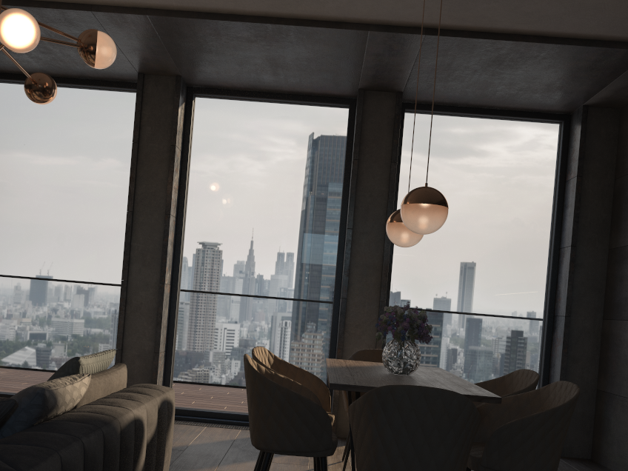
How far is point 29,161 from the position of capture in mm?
6061

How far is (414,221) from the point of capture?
326 centimetres

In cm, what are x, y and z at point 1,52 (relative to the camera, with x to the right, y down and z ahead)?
(-260, -151, 560)

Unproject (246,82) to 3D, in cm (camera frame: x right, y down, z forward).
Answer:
(-59, -132, 587)

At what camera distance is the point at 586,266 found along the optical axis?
18.5 ft

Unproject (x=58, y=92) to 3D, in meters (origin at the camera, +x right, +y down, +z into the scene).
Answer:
(-2.34, -1.29, 6.13)

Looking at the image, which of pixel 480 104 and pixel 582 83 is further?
pixel 480 104

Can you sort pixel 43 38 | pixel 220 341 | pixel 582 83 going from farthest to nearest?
1. pixel 220 341
2. pixel 582 83
3. pixel 43 38

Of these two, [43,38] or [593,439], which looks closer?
[43,38]

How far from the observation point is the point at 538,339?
5.85 m

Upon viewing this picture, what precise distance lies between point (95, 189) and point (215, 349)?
1832 mm

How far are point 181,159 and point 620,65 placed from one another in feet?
11.8

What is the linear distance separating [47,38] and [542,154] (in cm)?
427

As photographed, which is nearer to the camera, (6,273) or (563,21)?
(563,21)

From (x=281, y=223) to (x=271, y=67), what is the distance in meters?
1.34

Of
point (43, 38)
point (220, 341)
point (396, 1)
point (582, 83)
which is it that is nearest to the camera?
point (43, 38)

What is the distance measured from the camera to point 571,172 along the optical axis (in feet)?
19.2

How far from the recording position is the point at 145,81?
19.2ft

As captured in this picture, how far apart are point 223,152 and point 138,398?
3.33 metres

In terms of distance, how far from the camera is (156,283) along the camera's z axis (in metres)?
5.66

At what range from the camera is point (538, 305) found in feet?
19.3

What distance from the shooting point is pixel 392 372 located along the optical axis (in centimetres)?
355

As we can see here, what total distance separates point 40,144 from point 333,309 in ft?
10.1
